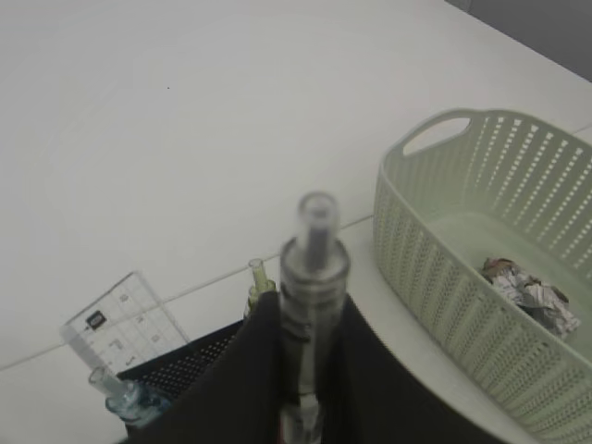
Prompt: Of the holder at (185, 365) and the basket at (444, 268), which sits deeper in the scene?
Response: basket

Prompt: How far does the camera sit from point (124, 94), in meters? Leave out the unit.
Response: 0.482

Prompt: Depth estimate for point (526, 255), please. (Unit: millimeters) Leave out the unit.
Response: 356

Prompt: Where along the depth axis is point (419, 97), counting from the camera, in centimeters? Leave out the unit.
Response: 52.2

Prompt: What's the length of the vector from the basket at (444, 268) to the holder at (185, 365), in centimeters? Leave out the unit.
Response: 14.5

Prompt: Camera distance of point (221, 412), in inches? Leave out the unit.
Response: 2.7

